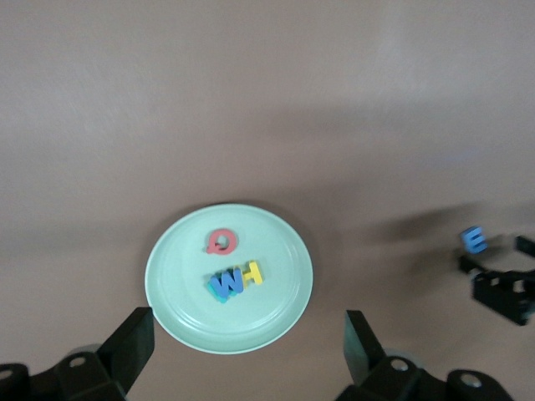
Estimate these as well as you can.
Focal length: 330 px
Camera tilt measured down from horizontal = 73 degrees
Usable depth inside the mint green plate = 2.4 centimetres
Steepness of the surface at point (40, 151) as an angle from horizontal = 0 degrees
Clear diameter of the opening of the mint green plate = 19.1 centimetres
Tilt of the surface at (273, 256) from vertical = 87 degrees
